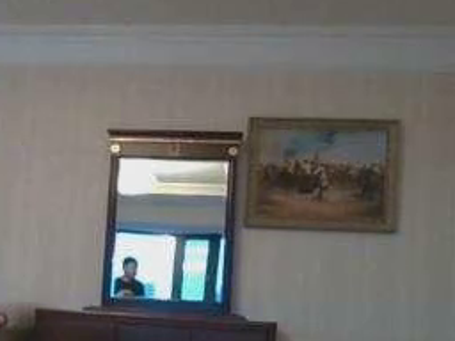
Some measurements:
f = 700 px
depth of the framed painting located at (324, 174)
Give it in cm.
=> roughly 371.7 centimetres
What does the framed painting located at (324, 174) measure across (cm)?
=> roughly 77.0 centimetres
